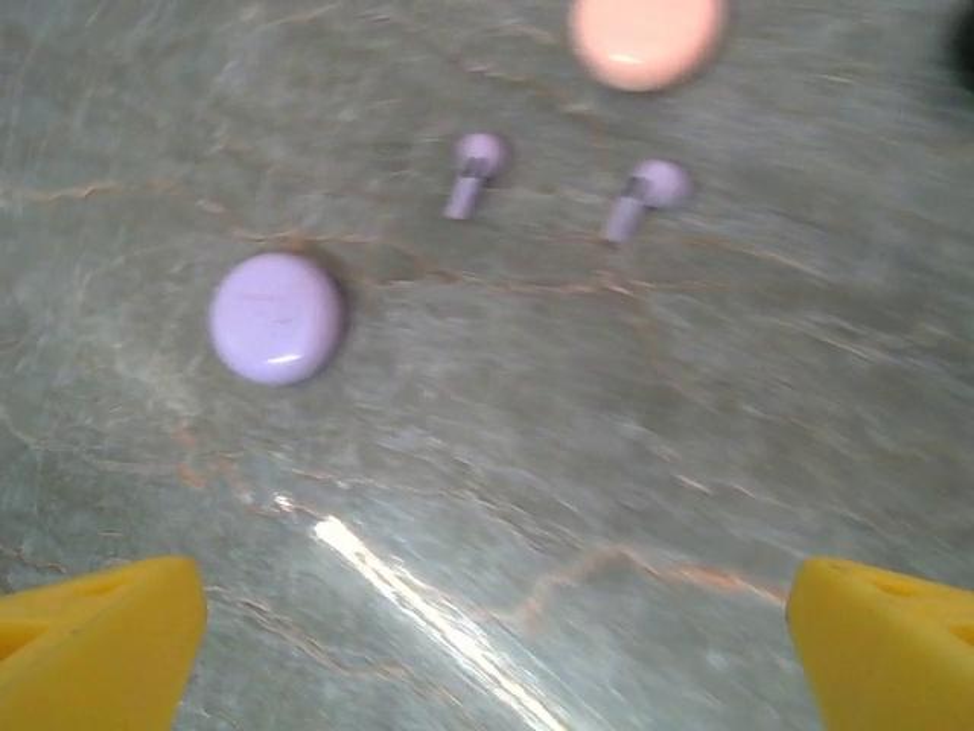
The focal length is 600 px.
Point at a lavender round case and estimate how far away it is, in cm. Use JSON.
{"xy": [274, 316], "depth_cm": 21.6}
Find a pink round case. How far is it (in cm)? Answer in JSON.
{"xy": [644, 34], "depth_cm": 19.9}
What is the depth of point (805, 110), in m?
0.205
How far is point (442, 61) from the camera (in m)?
0.234
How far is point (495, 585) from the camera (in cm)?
20.8
